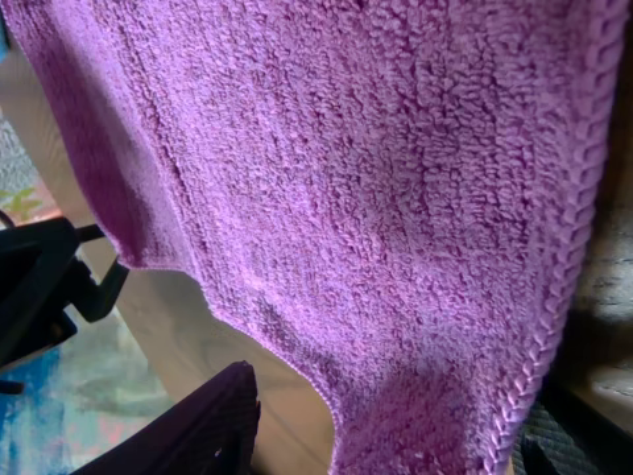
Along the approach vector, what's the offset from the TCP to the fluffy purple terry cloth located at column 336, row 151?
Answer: 2.5 cm
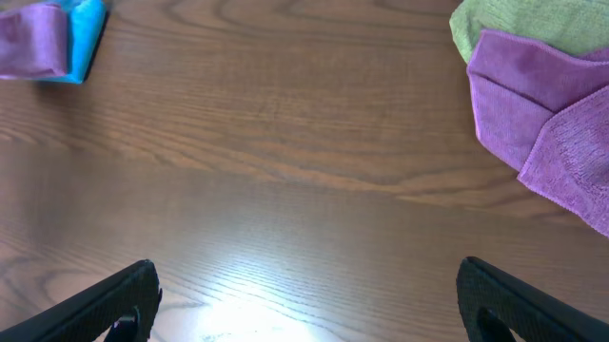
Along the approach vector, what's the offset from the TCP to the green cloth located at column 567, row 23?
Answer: 27.1 cm
